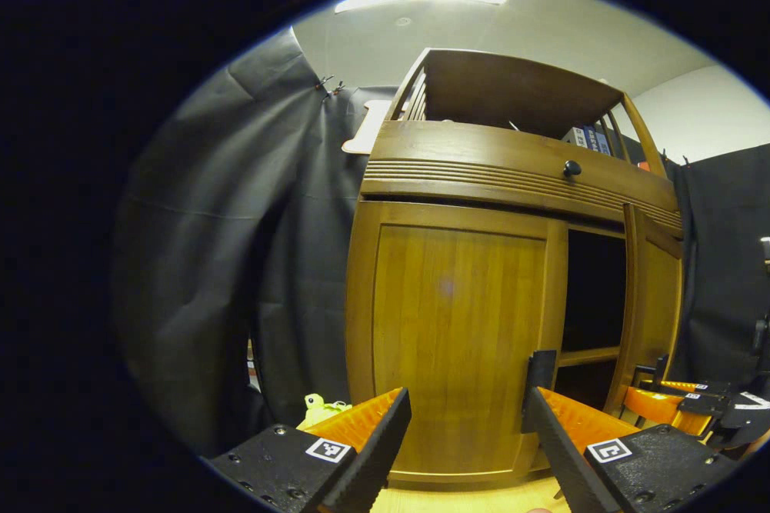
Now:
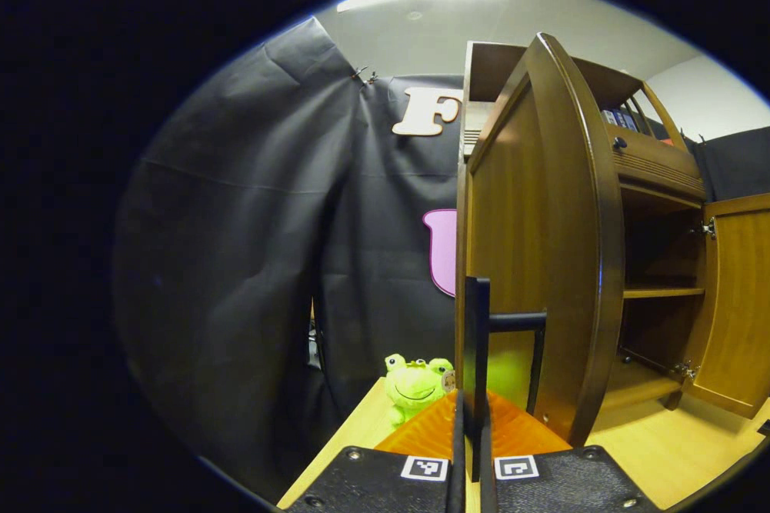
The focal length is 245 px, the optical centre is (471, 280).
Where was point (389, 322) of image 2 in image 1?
[326, 352]
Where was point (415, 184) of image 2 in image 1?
[354, 209]
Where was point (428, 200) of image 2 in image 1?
hidden
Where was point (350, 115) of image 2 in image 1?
[302, 130]
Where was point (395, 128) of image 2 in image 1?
[345, 146]
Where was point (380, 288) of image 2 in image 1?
[315, 317]
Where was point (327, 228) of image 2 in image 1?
[264, 254]
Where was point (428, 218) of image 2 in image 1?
hidden
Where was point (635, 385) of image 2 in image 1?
hidden
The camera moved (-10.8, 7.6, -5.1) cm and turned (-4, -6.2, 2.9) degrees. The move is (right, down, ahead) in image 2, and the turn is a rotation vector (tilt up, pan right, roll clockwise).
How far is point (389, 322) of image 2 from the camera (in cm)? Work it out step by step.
Match in image 1: (326, 352)
Lens distortion: too large to triangulate
Depth by eye ≈ 74.7 cm
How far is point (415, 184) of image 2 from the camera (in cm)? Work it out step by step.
Match in image 1: (354, 209)
Lens distortion: too large to triangulate
Depth by eye ≈ 72.4 cm
